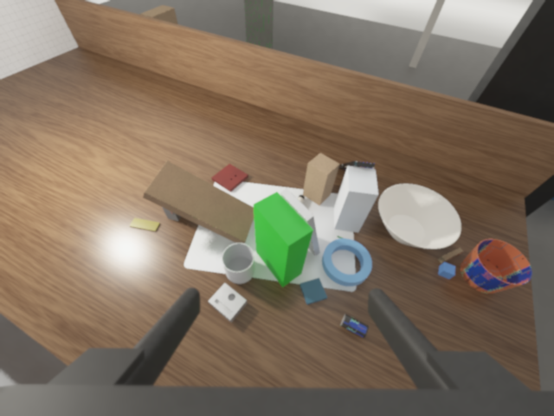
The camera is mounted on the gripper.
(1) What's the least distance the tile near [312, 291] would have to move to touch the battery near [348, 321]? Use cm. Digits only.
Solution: 4.9
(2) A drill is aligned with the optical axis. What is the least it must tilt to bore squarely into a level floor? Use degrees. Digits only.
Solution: 37
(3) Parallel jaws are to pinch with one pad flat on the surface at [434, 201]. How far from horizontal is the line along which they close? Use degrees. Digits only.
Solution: 32
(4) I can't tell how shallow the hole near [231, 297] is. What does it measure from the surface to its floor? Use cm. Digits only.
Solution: 1.2
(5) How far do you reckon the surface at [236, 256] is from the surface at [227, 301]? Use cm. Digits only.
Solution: 11.2
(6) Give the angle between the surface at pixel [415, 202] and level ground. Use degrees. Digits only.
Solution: 56
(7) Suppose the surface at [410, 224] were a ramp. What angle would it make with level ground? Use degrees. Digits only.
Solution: 0
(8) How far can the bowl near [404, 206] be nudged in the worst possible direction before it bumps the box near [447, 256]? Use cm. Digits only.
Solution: 3.4
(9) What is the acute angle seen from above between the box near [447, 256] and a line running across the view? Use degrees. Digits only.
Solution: 24
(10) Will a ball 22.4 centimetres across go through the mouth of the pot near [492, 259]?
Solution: No
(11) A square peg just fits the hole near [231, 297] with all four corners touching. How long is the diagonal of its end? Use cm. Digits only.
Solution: 1.6
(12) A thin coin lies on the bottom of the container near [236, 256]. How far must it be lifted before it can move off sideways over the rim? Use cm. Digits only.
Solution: 6.3
